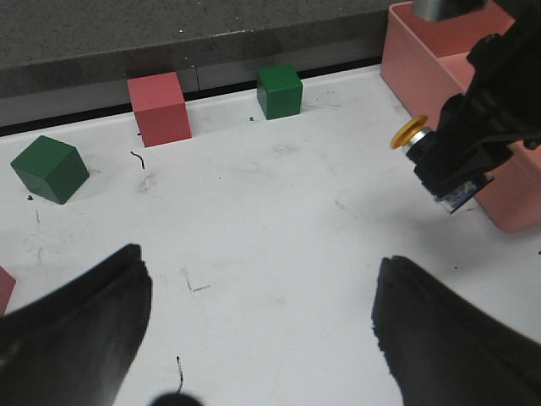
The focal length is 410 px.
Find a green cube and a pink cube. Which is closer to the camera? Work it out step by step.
Green cube: pixel (51, 168), depth ≈ 42.8 cm
Pink cube: pixel (156, 96), depth ≈ 48.3 cm
Depths: 42.8 < 48.3
Closer to the camera: green cube
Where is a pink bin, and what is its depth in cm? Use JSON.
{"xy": [425, 67], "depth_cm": 49.2}
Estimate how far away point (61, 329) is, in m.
0.073
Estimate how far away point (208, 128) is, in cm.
53.8
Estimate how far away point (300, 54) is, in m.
0.570
